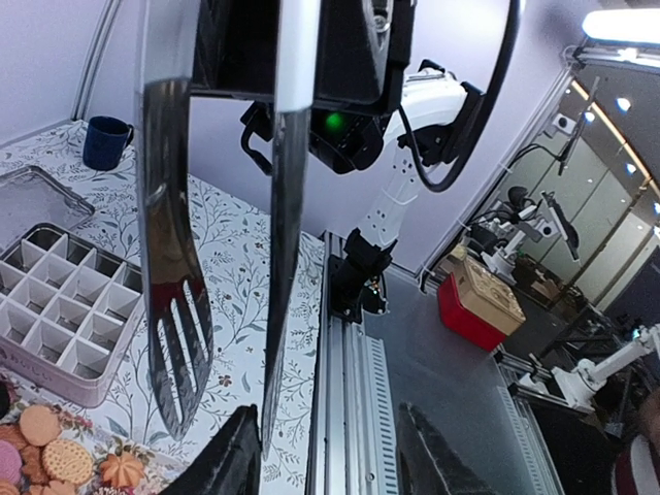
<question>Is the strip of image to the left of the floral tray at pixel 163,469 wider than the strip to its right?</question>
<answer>No</answer>
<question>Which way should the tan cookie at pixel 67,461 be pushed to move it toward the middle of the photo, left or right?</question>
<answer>Right</answer>
